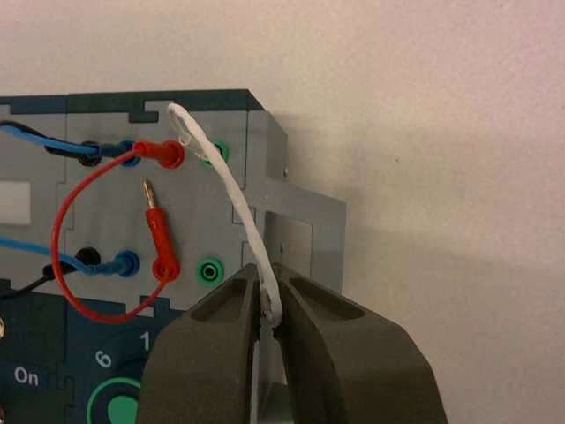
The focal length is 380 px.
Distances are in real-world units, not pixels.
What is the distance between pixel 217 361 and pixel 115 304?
0.475 ft

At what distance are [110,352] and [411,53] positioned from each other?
254 millimetres

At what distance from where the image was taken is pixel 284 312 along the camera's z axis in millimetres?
113

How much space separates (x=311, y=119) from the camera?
25.7 cm

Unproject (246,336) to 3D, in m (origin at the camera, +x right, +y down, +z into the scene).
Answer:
(-0.008, 0.027, 0.082)

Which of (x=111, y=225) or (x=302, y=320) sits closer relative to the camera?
(x=302, y=320)

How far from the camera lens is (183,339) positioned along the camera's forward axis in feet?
0.253

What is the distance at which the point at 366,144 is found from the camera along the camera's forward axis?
25.3 centimetres

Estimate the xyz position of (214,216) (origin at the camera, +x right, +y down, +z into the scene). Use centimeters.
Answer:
(-3.3, 0.2, 18.1)

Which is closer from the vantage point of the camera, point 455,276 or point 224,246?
point 224,246

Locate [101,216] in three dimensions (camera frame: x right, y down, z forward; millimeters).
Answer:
(-95, 3, 189)

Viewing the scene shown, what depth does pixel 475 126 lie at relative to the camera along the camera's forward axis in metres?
0.243

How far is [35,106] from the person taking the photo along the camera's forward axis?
0.192 meters

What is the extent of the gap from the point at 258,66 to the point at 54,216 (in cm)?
16.4

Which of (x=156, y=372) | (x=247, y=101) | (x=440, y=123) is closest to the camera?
(x=156, y=372)

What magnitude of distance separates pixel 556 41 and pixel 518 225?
0.110 meters

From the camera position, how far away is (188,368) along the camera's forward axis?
0.069 meters

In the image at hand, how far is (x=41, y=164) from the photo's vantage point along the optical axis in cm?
19.3

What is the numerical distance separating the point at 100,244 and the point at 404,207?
186mm

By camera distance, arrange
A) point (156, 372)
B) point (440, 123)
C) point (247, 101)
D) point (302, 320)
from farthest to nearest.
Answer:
1. point (440, 123)
2. point (247, 101)
3. point (302, 320)
4. point (156, 372)

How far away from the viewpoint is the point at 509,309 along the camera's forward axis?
0.808 ft

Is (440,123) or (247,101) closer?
(247,101)

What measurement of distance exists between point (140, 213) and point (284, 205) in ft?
0.243
